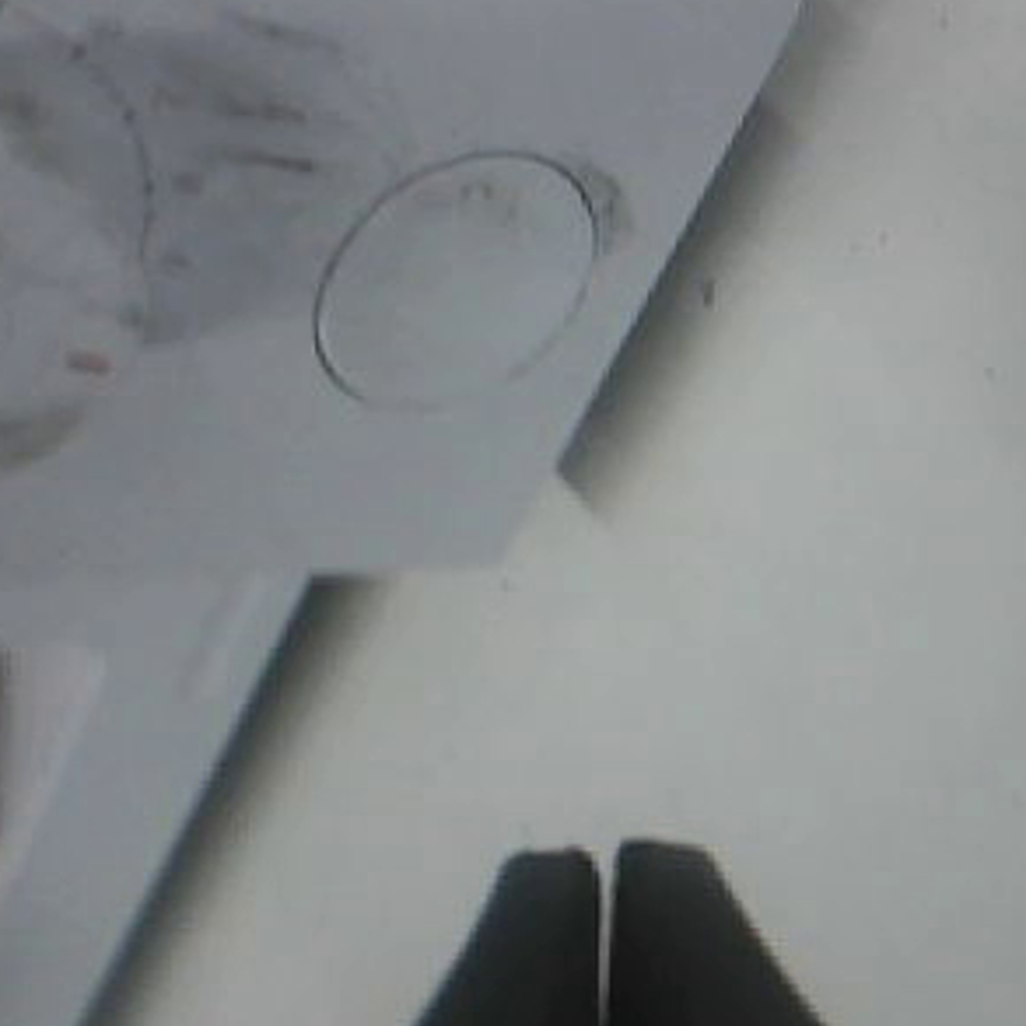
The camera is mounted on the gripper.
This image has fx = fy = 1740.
In reality, the round button is four centimetres wide.
The round button lies at roughly twenty centimetres from the camera.
